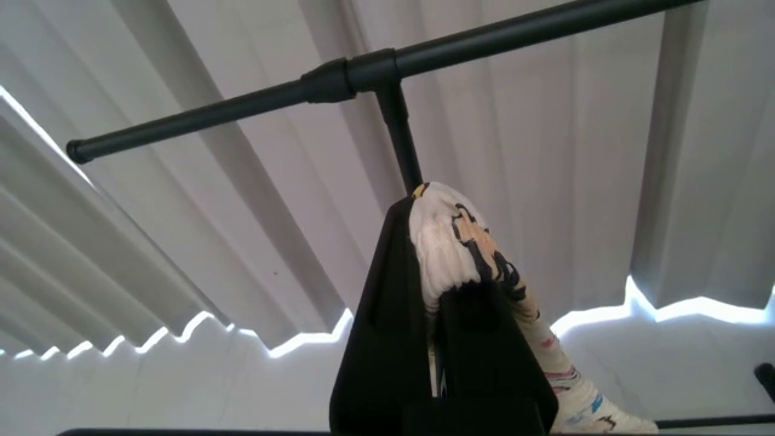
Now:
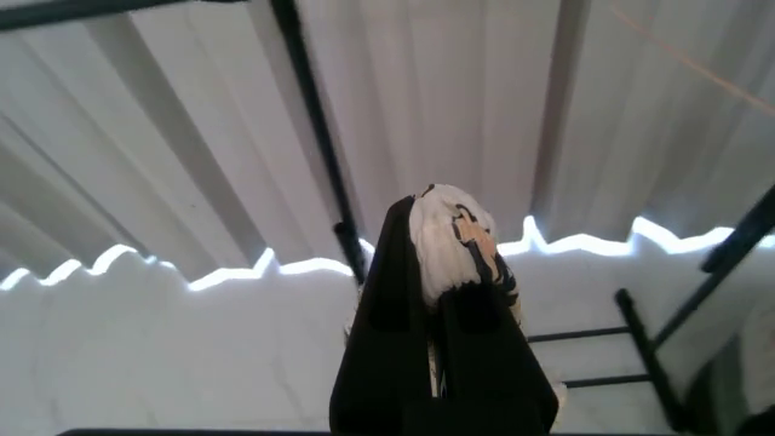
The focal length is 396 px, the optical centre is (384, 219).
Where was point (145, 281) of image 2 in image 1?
[226, 349]
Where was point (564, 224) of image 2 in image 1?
[677, 287]
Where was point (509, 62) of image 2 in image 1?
[602, 118]
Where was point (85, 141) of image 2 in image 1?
[180, 220]
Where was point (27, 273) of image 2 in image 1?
[123, 340]
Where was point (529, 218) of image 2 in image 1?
[630, 279]
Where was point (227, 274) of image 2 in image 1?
[305, 339]
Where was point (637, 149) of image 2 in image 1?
[766, 199]
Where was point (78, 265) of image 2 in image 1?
[165, 333]
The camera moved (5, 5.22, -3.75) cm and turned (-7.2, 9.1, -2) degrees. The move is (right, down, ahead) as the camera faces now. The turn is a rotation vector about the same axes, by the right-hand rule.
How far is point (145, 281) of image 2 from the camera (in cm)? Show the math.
Match in image 1: (226, 349)
Lens distortion: small
Without the rotation = (226, 349) rotated by (7.2, -9.1, 2) degrees = (150, 297)
Parallax in y = 297 - 281 = 16 px
Pixels from centre = 297 - 219 = 78 px
Depth = (focal length · move down - pixels from centre · move ahead) / parallax = (396 · 5.22 - 78 · (-3.75)) / 16 = (2067.12 - (-292.5)) / 16 = 2359.62 / 16 = 147.5 cm
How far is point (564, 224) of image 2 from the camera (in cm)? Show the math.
Match in image 1: (677, 287)
Lens distortion: small
Without the rotation = (677, 287) rotated by (7.2, -9.1, 2) degrees = (585, 241)
Parallax in x = 585 - 564 = 21 px
Pixels from centre = 585 - 384 = 201 px
Depth = (focal length · move right - pixels from centre · move ahead) / parallax = (396 · 5 - 201 · (-3.75)) / 21 = (1980 - (-753.75)) / 21 = 2733.75 / 21 = 130.2 cm
